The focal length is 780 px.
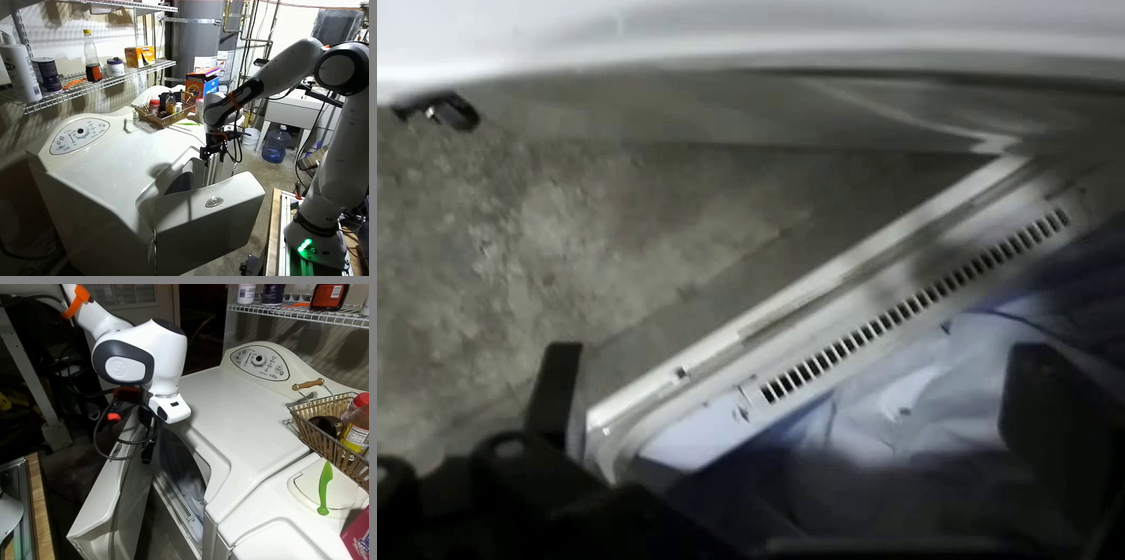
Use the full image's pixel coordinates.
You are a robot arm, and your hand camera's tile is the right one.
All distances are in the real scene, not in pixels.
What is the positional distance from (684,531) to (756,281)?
1.038 meters

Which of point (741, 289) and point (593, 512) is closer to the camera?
point (593, 512)

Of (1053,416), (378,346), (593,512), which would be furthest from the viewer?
(378,346)

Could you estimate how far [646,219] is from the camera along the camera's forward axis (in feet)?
3.620

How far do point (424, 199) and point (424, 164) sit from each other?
0.050 meters

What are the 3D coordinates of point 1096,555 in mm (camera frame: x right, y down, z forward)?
(38, 31, 93)

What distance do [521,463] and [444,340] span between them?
42.07 inches

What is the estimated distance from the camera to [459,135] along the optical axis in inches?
41.95

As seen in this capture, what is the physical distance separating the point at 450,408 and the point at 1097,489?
1.100 m

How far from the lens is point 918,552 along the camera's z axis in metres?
0.099

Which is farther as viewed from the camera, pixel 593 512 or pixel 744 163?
pixel 744 163

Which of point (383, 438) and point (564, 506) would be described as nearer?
point (564, 506)

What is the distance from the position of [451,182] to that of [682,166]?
329 millimetres

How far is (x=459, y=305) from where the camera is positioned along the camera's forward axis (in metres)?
1.091

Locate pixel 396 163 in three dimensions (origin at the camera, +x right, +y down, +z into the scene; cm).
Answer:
(-50.2, -16.7, 106.0)

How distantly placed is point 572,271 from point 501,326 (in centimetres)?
13.1

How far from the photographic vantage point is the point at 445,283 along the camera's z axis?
1.085 m

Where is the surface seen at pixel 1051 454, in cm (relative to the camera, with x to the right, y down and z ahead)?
(5.4, 3.2, 15.1)

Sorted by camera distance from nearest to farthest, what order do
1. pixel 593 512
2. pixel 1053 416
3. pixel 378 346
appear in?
pixel 593 512 < pixel 1053 416 < pixel 378 346

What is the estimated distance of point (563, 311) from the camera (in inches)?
43.57

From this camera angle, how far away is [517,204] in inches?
42.65

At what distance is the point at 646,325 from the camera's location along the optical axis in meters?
1.120

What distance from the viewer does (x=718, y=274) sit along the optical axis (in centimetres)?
112.2
